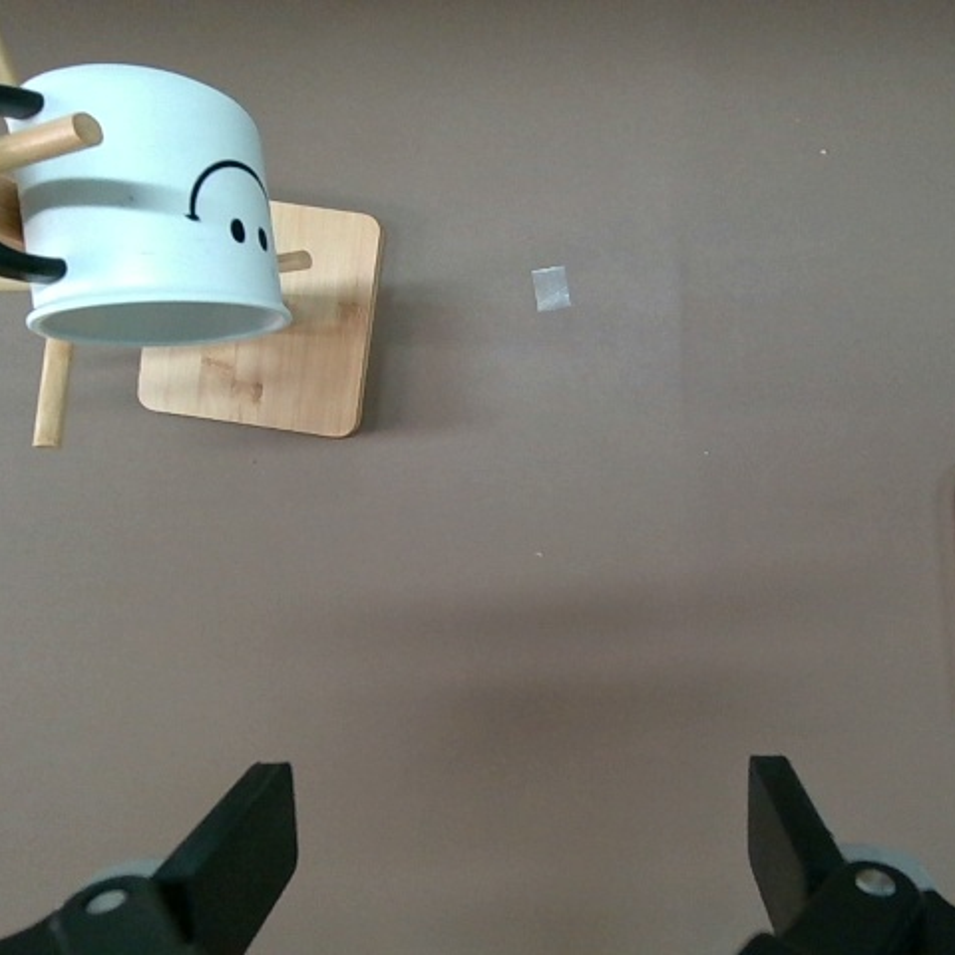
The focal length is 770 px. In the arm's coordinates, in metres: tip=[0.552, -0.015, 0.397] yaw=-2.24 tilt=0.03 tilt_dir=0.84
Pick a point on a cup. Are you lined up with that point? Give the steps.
Cup: at (146, 227)
Where the gripper would land: (576, 524)
Gap right in the picture ~ -0.143 m
Gap up in the picture ~ 0.147 m
Picture right, in the arm's axes = (cos(yaw), sin(yaw)) = (cos(-2.24), sin(-2.24)) = (-0.620, -0.784)
Picture up, in the arm's axes = (-sin(yaw), cos(yaw)) = (0.784, -0.620)
Move = gap right * picture right + gap up * picture up = -0.143 * (-0.620, -0.784) + 0.147 * (0.784, -0.620) = (0.204, 0.021) m
Goal = tip + move = (0.552, -0.015) + (0.204, 0.021) = (0.756, 0.006) m
Length of the move = sqrt(0.204**2 + 0.021**2) = 0.205 m
Lined up (within 0.02 m)? 0.205 >= 0.02, so no
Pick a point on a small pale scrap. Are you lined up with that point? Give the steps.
Small pale scrap: at (550, 279)
Where the gripper would land: (576, 524)
Gap right in the picture ~ -0.016 m
Gap up in the picture ~ 0.177 m
Picture right, in the arm's axes = (cos(yaw), sin(yaw)) = (cos(-2.24), sin(-2.24)) = (-0.620, -0.784)
Picture up, in the arm's axes = (-sin(yaw), cos(yaw)) = (0.784, -0.620)
Move = gap right * picture right + gap up * picture up = -0.016 * (-0.620, -0.784) + 0.177 * (0.784, -0.620) = (0.149, -0.097) m
Goal = tip + move = (0.552, -0.015) + (0.149, -0.097) = (0.701, -0.112) m
Length of the move = sqrt(0.149**2 + (-0.097)**2) = 0.178 m
Lined up (within 0.02 m)? 0.178 >= 0.02, so no
